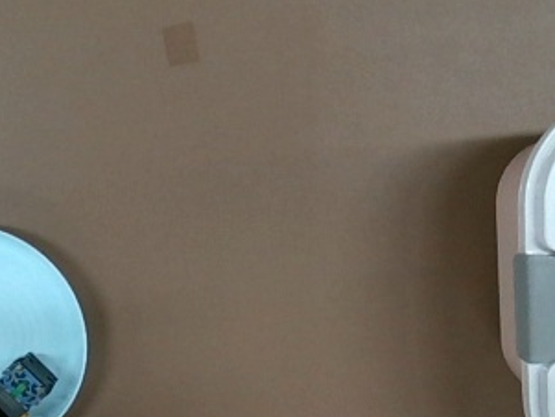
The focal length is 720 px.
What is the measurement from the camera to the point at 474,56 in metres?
0.556

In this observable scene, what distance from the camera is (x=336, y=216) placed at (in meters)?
0.560

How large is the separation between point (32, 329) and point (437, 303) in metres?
0.323

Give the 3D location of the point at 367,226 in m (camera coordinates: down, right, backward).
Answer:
(0.015, 0.070, -0.561)

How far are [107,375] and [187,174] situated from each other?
17.4cm

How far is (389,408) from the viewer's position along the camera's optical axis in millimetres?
568

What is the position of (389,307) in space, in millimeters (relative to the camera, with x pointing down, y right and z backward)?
(79, 89, -564)

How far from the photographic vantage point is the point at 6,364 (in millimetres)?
559

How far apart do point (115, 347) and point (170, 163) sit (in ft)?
0.503

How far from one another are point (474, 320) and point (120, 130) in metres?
0.314

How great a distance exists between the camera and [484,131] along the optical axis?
0.559 m

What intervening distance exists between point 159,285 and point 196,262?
1.35 inches

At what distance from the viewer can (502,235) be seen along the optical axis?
1.667 feet

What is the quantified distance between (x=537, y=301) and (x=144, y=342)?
30.3 centimetres

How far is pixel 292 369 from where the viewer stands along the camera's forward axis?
566mm

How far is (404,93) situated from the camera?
1.825 feet

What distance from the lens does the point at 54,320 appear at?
1.832ft

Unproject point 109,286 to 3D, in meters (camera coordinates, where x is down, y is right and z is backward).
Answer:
(0.063, -0.133, -0.561)
